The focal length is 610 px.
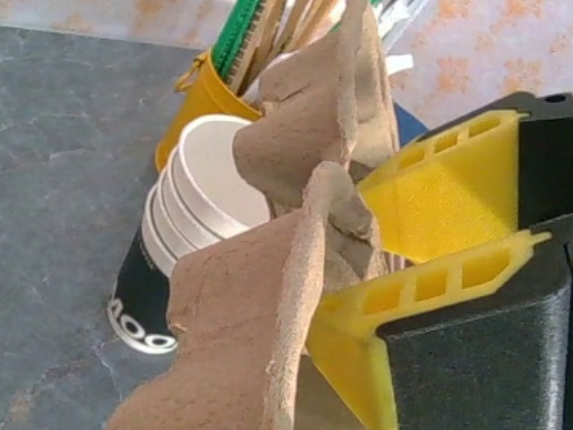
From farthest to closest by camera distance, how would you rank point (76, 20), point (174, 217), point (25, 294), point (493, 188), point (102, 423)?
1. point (76, 20)
2. point (25, 294)
3. point (102, 423)
4. point (174, 217)
5. point (493, 188)

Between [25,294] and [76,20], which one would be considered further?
[76,20]

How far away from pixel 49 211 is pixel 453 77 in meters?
0.564

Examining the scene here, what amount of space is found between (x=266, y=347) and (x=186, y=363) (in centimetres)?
2.5

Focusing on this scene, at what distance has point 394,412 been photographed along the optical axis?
0.130m

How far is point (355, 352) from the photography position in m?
0.129

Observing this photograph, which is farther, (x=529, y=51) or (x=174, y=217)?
(x=529, y=51)

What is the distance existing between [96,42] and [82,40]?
0.048ft

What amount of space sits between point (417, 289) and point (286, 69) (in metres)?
0.098

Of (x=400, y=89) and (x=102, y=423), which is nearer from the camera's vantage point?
(x=102, y=423)

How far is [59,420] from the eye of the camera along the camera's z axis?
353 mm

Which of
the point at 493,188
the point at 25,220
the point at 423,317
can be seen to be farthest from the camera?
the point at 25,220

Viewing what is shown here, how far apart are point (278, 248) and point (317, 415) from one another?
0.045m

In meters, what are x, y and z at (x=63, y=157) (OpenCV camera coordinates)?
(-0.178, -0.046, 0.486)

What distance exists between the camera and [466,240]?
0.194m

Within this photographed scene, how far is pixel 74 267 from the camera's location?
42.7cm

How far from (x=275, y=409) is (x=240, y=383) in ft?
0.093

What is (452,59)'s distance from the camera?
2.648 feet

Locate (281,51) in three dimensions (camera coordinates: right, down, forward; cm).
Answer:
(-0.4, -13.6, 51.5)

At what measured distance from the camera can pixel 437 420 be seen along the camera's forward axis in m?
0.127

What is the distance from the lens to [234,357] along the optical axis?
0.412ft

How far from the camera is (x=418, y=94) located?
0.848m

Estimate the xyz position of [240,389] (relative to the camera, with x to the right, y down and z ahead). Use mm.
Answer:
(-9, 35, 118)
